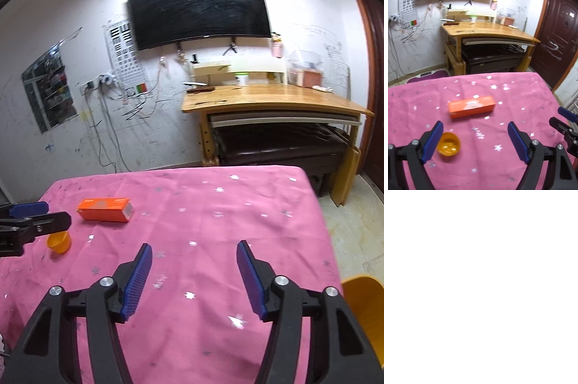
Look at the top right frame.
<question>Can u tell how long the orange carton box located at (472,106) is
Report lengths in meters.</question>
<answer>0.094 meters</answer>
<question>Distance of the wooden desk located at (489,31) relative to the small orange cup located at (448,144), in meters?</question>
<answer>0.861 meters</answer>
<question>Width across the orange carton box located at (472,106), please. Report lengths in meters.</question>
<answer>0.032 meters</answer>
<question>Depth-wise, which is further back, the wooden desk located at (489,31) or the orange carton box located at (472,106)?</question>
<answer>the wooden desk</answer>
